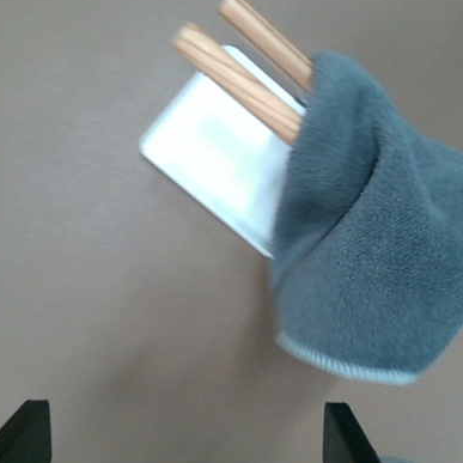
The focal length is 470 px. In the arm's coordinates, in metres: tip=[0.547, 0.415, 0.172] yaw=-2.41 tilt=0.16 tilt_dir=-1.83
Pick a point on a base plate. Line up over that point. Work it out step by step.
Base plate: at (209, 153)
Spot straight below the gripper: (172, 322)
Offset right in the image ≈ 0.030 m
Offset up in the image ≈ 0.123 m
Image right, in the arm's axes = (cos(yaw), sin(yaw)) = (cos(-2.41), sin(-2.41)) = (-0.744, -0.668)
Image up, in the arm's axes = (-sin(yaw), cos(yaw)) = (0.668, -0.744)
Move = offset right * image right + offset up * image up = 0.030 * (-0.744, -0.668) + 0.123 * (0.668, -0.744) = (0.060, -0.112) m
Goal = tip + move = (0.547, 0.415) + (0.060, -0.112) = (0.607, 0.303) m
Length of the move = sqrt(0.060^2 + (-0.112)^2) = 0.127 m
Lined up already (within 0.02 m)? 0.127 >= 0.02, so no
